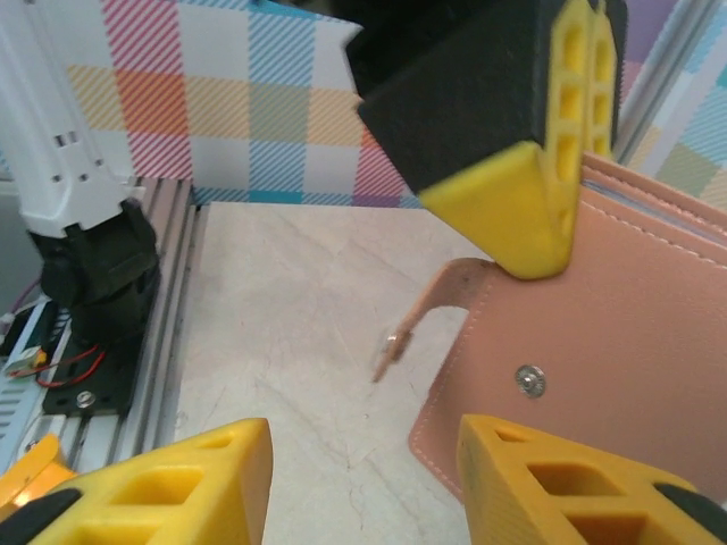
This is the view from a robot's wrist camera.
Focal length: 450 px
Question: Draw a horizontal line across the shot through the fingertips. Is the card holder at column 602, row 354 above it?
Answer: Yes

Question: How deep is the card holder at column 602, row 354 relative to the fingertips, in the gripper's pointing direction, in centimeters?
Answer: 2.3 cm

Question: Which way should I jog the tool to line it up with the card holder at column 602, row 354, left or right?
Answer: Right

